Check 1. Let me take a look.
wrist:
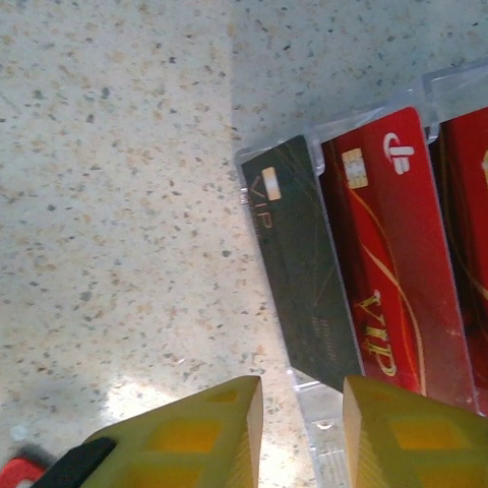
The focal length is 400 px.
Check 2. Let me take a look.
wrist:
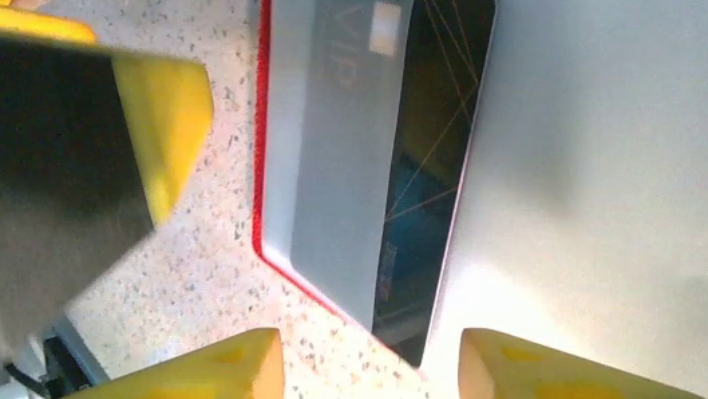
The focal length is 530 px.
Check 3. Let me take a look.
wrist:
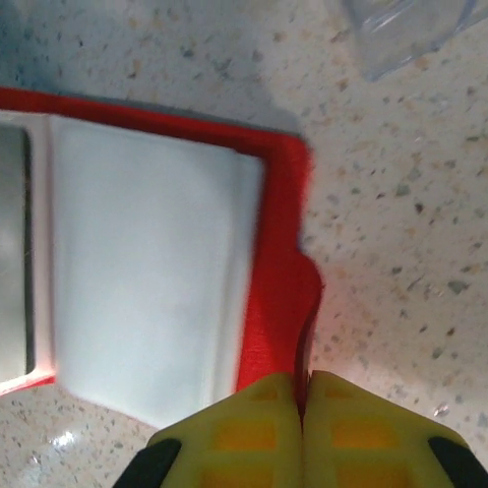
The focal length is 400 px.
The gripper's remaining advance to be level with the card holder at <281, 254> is 1.1 inches.
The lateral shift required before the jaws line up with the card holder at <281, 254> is 0.2 inches left.
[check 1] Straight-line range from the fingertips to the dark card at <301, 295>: 2.0 inches.
